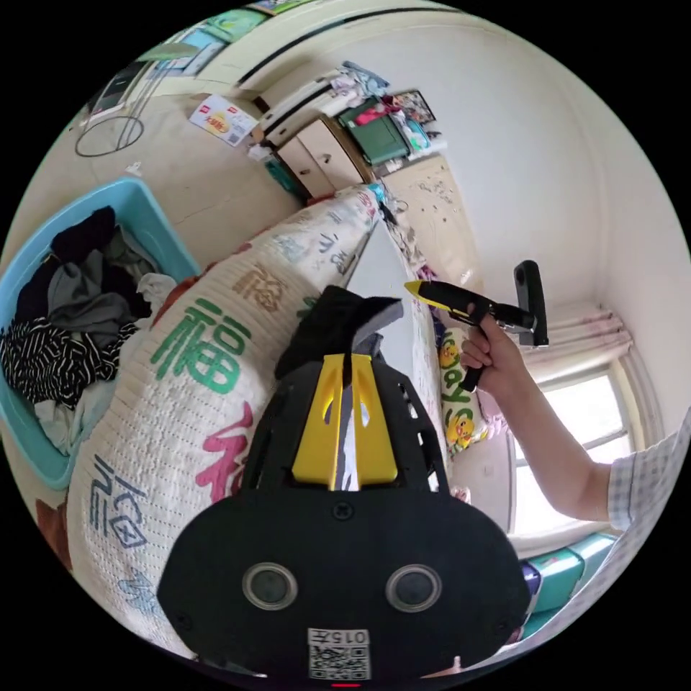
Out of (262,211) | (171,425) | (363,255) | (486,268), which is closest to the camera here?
(171,425)

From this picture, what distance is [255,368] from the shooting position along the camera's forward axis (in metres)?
0.229

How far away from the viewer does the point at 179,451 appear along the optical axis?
131mm

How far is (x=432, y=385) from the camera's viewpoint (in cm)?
113.2

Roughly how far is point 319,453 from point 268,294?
0.856 feet

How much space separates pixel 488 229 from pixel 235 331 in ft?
7.031

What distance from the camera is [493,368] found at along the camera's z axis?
0.729 feet

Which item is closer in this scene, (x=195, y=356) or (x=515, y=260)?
(x=195, y=356)

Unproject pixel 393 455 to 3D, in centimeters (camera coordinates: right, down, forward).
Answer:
(1.7, 3.8, 6.7)

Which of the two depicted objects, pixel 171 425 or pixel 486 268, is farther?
pixel 486 268

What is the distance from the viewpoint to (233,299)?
228mm

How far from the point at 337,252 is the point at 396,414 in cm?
49.3

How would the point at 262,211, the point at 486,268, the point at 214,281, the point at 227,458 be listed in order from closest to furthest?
the point at 227,458 → the point at 214,281 → the point at 262,211 → the point at 486,268

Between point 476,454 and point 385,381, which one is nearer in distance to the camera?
point 385,381

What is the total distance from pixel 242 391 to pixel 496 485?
198.6 centimetres

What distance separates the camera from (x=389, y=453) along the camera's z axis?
67 millimetres

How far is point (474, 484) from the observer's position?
4.294ft

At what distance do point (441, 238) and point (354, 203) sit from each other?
122.7 cm

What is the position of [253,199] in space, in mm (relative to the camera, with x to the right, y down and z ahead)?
(-492, -810, 814)

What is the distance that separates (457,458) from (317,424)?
2.014 metres

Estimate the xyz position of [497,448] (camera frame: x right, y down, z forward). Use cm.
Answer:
(131.3, 83.3, 136.0)

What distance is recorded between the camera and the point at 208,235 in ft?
1.981

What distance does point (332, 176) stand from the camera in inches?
37.78
